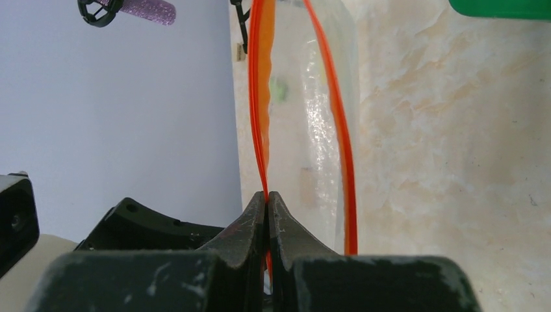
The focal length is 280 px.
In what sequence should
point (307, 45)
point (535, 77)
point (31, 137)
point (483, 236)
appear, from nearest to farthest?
point (535, 77)
point (483, 236)
point (307, 45)
point (31, 137)

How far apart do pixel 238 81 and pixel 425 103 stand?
430 millimetres

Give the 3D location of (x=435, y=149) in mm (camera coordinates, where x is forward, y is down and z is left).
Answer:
(221, -7, -127)

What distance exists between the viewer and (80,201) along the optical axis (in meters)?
0.550

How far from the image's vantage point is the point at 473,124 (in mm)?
195

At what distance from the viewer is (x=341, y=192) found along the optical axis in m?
0.325

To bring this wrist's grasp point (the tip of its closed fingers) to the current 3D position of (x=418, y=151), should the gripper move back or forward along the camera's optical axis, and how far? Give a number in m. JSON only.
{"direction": "forward", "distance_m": 0.085}

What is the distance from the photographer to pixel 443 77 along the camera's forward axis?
8.29 inches

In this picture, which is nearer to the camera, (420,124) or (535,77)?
(535,77)

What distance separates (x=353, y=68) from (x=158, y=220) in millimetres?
236

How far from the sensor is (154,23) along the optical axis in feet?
1.978

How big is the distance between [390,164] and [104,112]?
555 mm

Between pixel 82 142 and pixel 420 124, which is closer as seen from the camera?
pixel 420 124

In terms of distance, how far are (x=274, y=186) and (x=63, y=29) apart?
503mm

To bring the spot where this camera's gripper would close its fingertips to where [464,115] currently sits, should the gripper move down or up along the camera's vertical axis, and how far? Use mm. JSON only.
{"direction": "up", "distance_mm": 51}

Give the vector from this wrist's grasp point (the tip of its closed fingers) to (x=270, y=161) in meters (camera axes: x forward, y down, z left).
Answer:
(0.339, -0.014, 0.005)

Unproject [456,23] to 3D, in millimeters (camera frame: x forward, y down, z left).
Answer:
(200, -96, -130)

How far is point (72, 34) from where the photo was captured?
1.767 ft

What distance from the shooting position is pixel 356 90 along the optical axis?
292mm

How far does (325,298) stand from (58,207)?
66.2cm

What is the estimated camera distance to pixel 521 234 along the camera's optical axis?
0.175 meters

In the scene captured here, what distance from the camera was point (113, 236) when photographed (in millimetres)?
177

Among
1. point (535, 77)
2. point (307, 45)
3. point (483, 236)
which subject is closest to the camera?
point (535, 77)

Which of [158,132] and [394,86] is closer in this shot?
[394,86]

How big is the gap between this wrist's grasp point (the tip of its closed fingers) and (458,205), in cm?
15.4

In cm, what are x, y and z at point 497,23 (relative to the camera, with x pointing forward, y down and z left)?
(17.8, -8.6, -14.2)

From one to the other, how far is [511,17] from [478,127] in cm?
8.8
